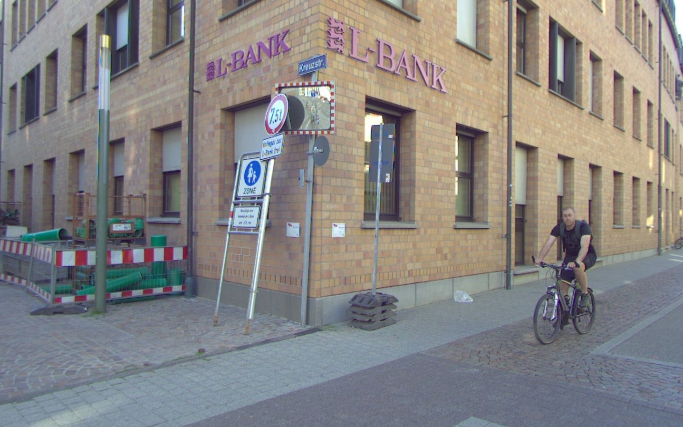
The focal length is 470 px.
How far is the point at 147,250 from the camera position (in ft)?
27.9

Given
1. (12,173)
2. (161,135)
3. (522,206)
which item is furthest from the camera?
(12,173)

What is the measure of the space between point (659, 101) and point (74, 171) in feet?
97.1

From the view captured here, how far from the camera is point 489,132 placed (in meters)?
11.3

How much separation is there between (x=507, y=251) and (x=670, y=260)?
39.9 ft

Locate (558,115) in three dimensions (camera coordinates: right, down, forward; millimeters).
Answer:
(6556, -2869, 14773)

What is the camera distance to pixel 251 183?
272 inches

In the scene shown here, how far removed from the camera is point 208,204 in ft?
29.1

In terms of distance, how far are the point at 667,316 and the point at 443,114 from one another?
5.09 metres

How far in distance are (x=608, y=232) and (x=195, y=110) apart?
16446 mm

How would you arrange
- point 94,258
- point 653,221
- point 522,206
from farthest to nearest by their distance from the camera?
point 653,221 > point 522,206 > point 94,258

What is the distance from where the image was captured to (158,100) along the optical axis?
10.3m

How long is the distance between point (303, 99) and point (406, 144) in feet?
9.69

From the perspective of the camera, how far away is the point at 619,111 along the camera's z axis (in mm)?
20145

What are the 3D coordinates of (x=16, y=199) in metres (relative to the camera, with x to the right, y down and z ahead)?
(-12.39, -0.49, 16.89)

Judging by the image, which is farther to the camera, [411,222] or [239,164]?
[411,222]

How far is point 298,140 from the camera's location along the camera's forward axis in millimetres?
7101

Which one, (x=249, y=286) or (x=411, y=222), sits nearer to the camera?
(x=249, y=286)

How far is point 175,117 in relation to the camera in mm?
9746

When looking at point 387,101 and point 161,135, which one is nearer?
point 387,101

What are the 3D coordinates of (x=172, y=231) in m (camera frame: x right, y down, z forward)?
(-3.60, 0.37, 9.71)

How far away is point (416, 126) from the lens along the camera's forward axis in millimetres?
9016

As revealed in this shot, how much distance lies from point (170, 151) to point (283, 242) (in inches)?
187
